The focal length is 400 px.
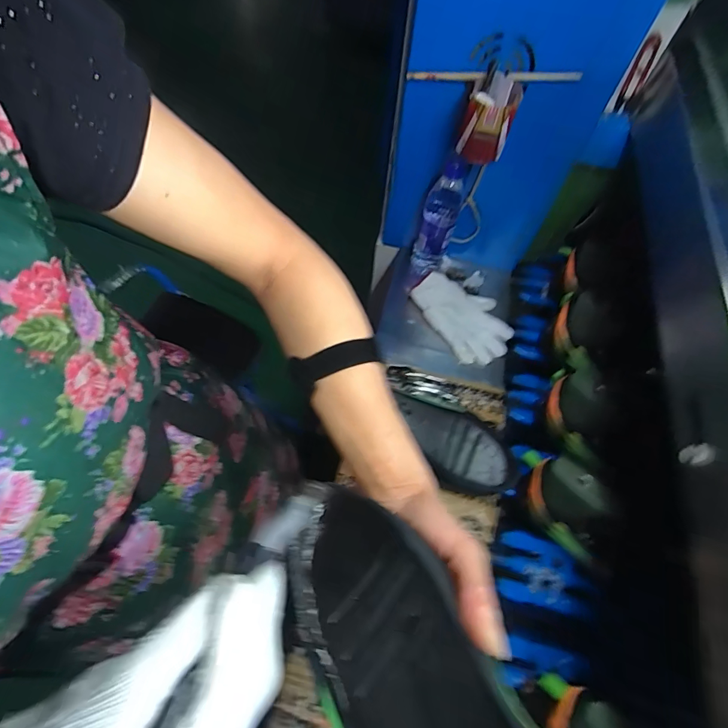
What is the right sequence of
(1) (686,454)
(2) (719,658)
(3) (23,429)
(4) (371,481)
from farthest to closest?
1. (2) (719,658)
2. (1) (686,454)
3. (4) (371,481)
4. (3) (23,429)

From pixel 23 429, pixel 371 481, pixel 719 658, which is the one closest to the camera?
pixel 23 429

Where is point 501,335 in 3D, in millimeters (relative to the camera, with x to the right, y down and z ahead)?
(250, -50, 740)

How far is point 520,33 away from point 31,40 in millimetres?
745

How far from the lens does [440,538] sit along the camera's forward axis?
0.250m

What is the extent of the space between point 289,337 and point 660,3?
62.7cm

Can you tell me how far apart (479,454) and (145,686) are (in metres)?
0.499

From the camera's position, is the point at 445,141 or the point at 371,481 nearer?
the point at 371,481

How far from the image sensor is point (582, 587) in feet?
1.946

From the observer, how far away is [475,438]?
606 millimetres

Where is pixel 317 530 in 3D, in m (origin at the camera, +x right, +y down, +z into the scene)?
(-0.034, 0.123, 0.293)

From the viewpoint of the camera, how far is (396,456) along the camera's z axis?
11.68 inches

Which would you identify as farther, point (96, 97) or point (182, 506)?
point (182, 506)

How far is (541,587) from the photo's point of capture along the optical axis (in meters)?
0.593

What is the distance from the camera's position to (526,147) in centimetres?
83.6

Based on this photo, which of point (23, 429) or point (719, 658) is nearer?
point (23, 429)

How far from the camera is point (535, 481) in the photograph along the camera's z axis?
56.6 centimetres

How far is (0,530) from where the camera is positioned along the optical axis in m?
0.175

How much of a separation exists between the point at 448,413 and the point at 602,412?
21.8 cm

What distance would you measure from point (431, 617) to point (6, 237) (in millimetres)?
278

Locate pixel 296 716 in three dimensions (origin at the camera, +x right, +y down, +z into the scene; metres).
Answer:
(-0.081, 0.425, 0.471)

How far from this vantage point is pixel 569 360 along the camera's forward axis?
0.718 meters

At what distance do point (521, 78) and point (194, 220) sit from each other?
1.716 feet
